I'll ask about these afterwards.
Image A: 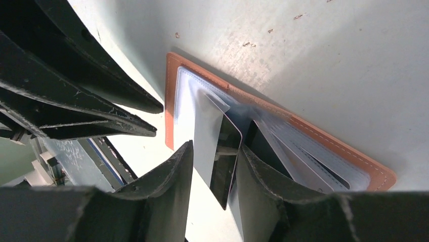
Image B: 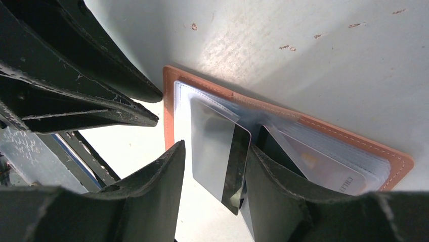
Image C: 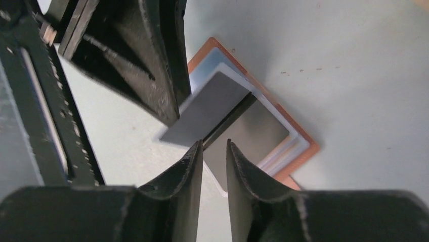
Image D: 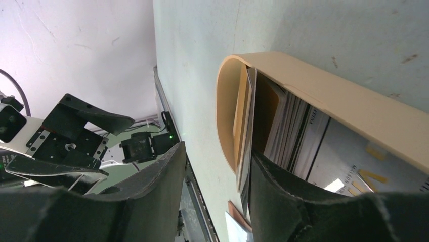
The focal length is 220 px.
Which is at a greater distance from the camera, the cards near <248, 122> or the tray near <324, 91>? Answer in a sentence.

The cards are the farther one.

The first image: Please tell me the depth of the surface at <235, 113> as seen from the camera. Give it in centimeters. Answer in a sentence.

It's roughly 14 cm from the lens.

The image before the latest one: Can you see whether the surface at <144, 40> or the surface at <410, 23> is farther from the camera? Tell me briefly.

Probably the surface at <410, 23>.

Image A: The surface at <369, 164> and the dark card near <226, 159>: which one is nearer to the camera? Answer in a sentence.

The nearer one is the surface at <369, 164>.

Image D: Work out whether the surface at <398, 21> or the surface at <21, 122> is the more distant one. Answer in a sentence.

I'd go with the surface at <21, 122>.

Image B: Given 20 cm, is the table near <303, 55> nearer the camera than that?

yes

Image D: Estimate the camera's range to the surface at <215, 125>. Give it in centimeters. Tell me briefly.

Roughly 34 cm.

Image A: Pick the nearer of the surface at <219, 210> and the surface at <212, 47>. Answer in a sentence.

The surface at <212, 47> is the nearer one.

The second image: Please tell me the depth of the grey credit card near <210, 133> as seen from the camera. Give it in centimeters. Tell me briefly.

Roughly 16 cm from the viewpoint.

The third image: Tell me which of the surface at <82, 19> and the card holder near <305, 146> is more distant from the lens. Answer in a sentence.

The card holder near <305, 146>, it's more distant.

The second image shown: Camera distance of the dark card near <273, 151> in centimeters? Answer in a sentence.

It's roughly 14 cm from the lens.

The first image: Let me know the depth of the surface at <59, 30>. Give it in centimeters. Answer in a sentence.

That's 13 cm.

